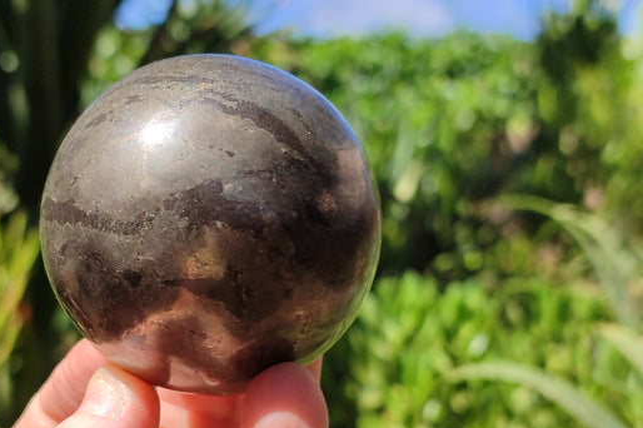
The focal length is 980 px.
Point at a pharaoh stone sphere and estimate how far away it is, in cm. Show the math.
Position in the image: (210, 223)
Endpoints: (43, 245), (378, 200)
Apparent size = sqrt((378 - 43)**2 + (245 - 200)**2) = 338 px
Real size ~ 7.0 cm
Depth = focal length * real size / apparent size = 980 * 7.0 / 338 = 20.3 cm
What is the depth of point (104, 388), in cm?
22.4
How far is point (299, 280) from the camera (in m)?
0.20
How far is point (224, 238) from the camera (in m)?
0.20
